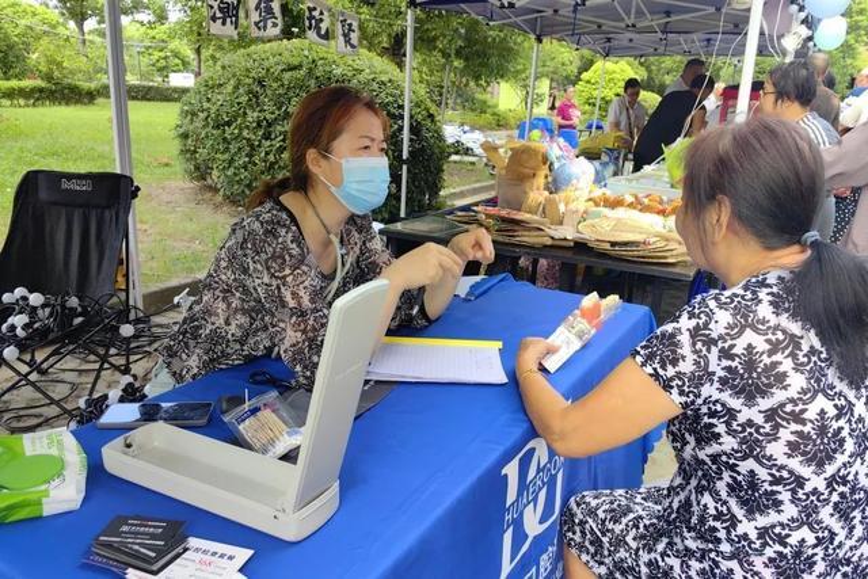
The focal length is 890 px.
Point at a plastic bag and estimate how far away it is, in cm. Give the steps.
Location: (265, 425)
Opposite edges: (231, 410), (300, 441)
Size in the image = √((300 − 231)² + (441 − 410)²) = 76 px
Physical size ≈ 10.6 cm
Distance from the camera = focal length × physical size / size in the image = 890 × 10.6 / 76 = 124.1 cm
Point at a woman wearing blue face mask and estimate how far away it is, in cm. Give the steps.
Location: (312, 252)
Opposite edges: (158, 391), (388, 122)
Size in the image = √((388 − 158)² + (391 − 122)²) = 354 px
Physical size ≈ 63.6 cm
Distance from the camera = focal length × physical size / size in the image = 890 × 63.6 / 354 = 159.9 cm
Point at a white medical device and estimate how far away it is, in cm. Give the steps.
Location: (255, 472)
Opposite edges: (179, 499), (388, 285)
Size in the image = √((388 − 179)² + (499 − 285)²) = 299 px
Physical size ≈ 36.2 cm
Distance from the camera = focal length × physical size / size in the image = 890 × 36.2 / 299 = 107.8 cm
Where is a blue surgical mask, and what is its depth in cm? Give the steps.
Location: (361, 183)
Opposite edges: (338, 198), (388, 163)
Size in the image = √((388 − 338)² + (198 − 163)²) = 61 px
Physical size ≈ 11.4 cm
Distance from the camera = focal length × physical size / size in the image = 890 × 11.4 / 61 = 166.3 cm
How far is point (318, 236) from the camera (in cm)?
161.6
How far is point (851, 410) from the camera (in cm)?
119.9
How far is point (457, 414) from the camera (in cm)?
137.0
